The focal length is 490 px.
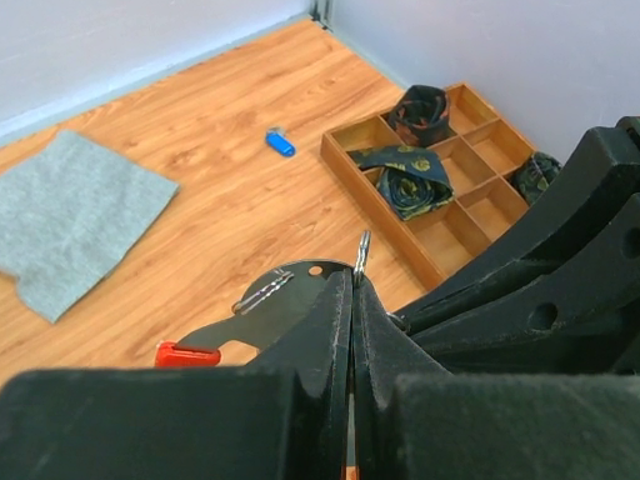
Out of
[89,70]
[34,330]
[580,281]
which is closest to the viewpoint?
[580,281]

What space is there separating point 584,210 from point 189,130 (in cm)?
63.2

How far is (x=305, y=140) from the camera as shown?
704 mm

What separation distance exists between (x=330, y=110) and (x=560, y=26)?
0.336 m

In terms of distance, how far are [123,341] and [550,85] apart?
627 mm

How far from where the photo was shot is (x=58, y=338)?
52.0 cm

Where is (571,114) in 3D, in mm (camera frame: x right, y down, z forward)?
(350, -175, 649)

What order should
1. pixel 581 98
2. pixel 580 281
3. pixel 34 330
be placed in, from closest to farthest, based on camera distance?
pixel 580 281
pixel 34 330
pixel 581 98

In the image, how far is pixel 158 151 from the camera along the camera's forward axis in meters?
0.666

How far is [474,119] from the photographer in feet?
2.445

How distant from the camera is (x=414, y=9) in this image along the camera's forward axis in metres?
0.757

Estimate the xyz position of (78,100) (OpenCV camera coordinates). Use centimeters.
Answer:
(-33.8, -19.6, 69.9)

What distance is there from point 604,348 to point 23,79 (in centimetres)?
71.9

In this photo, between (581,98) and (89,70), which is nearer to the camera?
(581,98)

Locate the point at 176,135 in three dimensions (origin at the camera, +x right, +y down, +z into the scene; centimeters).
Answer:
(-19.7, -14.5, 68.6)

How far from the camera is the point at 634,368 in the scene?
5.28 inches

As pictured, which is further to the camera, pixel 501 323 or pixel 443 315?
pixel 443 315

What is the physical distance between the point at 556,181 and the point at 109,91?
2.336ft

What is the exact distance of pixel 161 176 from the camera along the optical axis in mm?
629

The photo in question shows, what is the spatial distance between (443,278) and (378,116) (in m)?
0.260

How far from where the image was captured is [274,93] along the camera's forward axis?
75.3cm

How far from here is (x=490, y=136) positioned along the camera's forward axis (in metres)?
0.724

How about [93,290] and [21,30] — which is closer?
[93,290]
